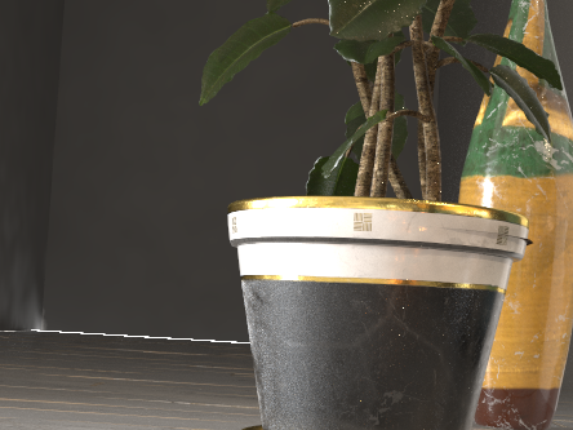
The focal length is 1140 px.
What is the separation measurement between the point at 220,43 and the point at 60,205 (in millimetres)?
1584

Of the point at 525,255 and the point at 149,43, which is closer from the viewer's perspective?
the point at 525,255

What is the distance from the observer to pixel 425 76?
1.35m

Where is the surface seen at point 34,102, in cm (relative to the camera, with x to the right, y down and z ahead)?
(-162, -72, 729)

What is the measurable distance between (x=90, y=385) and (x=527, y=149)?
42.7 inches

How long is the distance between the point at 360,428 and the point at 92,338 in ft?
16.8

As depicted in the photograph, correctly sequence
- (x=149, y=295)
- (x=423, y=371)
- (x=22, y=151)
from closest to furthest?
1. (x=423, y=371)
2. (x=22, y=151)
3. (x=149, y=295)

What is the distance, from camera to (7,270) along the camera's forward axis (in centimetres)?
683

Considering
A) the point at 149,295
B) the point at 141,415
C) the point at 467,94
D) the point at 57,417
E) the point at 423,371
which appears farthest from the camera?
the point at 149,295

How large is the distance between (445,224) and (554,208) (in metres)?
0.72

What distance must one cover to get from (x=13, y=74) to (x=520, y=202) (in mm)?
5348

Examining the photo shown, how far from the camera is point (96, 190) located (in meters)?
7.87

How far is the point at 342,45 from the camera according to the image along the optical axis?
4.36 ft

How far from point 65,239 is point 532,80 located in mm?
6240

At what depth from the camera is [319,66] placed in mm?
7923

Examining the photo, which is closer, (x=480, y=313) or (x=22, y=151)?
(x=480, y=313)

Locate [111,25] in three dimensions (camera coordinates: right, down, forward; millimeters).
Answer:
(-1224, -1326, 7978)

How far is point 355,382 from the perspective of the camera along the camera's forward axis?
1227 mm

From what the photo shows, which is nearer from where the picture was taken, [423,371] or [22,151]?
[423,371]

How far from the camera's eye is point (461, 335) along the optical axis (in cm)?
125

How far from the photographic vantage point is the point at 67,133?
312 inches

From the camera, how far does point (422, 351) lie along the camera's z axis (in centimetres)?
123

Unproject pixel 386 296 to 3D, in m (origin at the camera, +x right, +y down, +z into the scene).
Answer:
(0.11, 0.09, 1.21)
